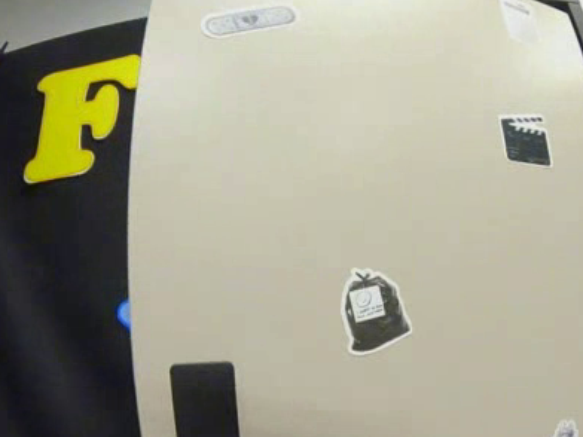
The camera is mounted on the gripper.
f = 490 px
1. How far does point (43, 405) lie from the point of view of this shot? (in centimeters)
77.6 cm
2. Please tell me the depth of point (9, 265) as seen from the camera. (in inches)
33.9 in
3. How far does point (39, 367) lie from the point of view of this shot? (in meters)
0.796 m
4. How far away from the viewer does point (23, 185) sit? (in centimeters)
90.7 cm
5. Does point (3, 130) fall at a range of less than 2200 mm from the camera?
yes
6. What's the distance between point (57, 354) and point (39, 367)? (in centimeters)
5.2 cm
